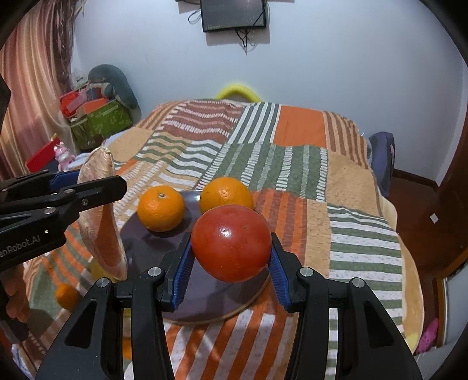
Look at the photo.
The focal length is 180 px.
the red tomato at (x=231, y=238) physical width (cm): 4.4
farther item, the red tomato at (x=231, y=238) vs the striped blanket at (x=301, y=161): striped blanket
